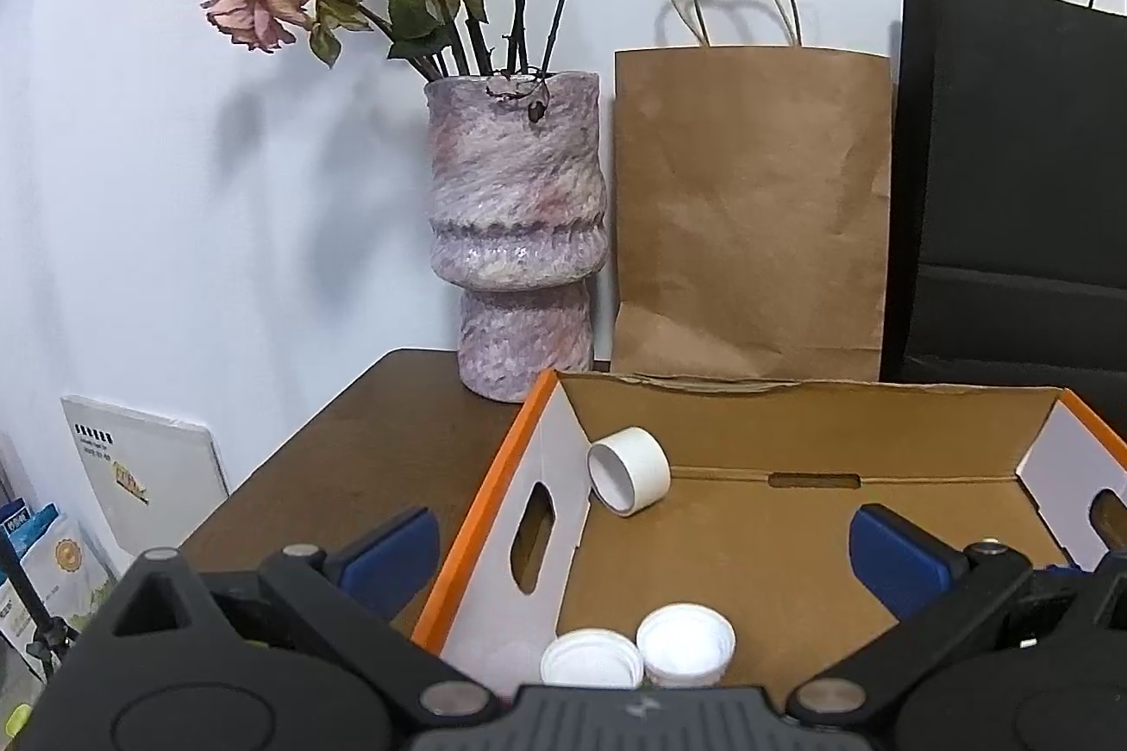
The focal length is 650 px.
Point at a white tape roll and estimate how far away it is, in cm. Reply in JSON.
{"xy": [628, 467], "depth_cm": 33.5}
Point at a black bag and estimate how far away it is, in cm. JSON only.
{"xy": [1054, 133], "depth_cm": 35.1}
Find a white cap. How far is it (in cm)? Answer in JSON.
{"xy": [585, 658], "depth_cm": 23.9}
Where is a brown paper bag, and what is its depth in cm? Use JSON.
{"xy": [752, 156], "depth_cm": 43.7}
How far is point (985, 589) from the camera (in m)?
0.080
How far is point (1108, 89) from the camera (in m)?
0.331
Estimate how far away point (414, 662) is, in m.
0.065
